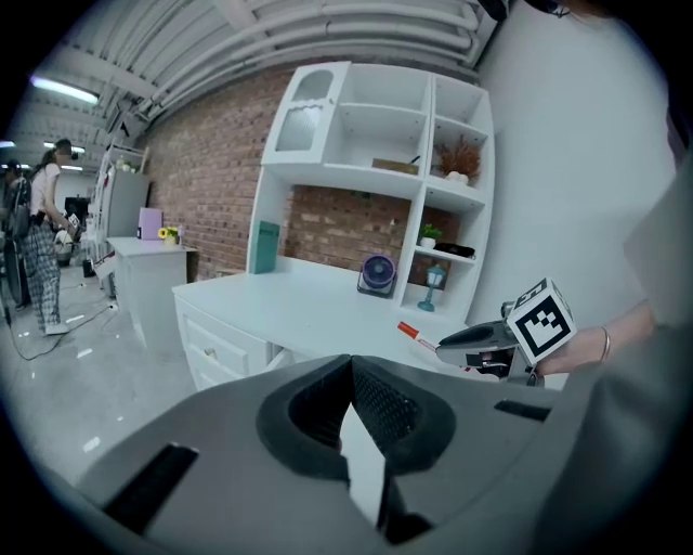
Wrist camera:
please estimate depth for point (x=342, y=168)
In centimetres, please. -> I'd say 57.6 centimetres.
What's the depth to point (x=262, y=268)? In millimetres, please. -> Roughly 752 millimetres.
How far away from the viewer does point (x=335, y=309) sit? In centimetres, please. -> Depth: 51.7 centimetres.
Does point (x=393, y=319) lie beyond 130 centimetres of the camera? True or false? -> False.
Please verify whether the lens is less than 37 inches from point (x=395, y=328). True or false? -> True.
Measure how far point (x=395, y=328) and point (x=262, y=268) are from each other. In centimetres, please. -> Straight line: 66.3 centimetres.
